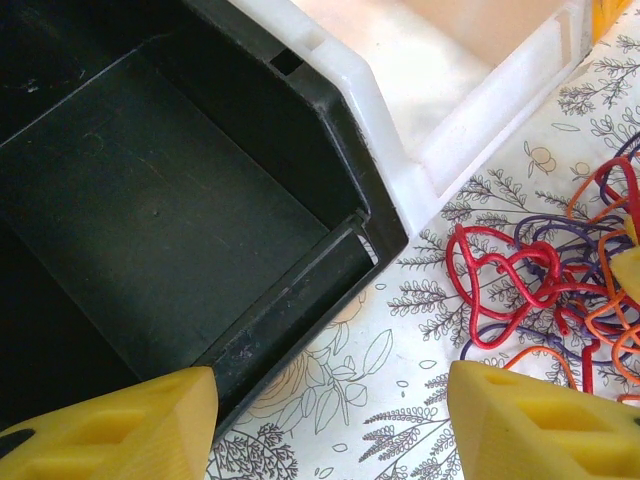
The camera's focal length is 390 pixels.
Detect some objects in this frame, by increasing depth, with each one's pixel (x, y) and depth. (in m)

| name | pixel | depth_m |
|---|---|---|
| orange cord | [618, 345] | 0.155 |
| orange cord | [589, 319] | 0.157 |
| purple cord | [552, 339] | 0.163 |
| purple cord | [587, 249] | 0.174 |
| black plastic bin | [180, 189] | 0.176 |
| white plastic bin | [432, 88] | 0.194 |

